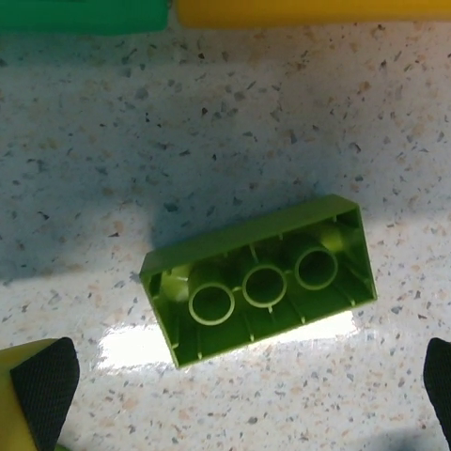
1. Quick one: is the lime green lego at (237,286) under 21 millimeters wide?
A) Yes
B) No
B
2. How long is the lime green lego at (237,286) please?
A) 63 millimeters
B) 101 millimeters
A
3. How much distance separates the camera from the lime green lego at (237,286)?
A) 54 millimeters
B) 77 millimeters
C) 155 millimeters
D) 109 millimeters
D
